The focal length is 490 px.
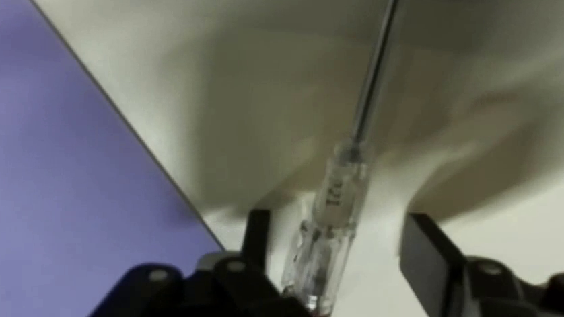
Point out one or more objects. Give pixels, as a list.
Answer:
- clear-handled screwdriver [351,155]

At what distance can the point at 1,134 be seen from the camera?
0.481 feet

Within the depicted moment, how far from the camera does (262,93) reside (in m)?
0.154

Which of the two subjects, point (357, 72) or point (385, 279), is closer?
point (357, 72)

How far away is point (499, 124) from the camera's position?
0.167 m

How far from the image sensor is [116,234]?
164 mm

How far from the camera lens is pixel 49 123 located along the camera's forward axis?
0.485 feet

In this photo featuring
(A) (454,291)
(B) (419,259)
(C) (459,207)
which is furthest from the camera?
(C) (459,207)

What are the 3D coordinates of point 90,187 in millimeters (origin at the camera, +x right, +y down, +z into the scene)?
(-62, 9, 157)

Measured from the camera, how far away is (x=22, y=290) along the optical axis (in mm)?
167

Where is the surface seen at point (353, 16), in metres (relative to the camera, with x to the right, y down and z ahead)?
(0.021, -0.042, 0.149)

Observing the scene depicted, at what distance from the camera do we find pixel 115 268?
0.553 feet

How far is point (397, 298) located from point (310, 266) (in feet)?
0.165

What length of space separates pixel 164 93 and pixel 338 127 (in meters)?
0.056

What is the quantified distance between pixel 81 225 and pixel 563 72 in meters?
0.164

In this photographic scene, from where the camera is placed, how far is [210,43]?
5.74 inches

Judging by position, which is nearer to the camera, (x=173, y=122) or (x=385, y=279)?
(x=173, y=122)
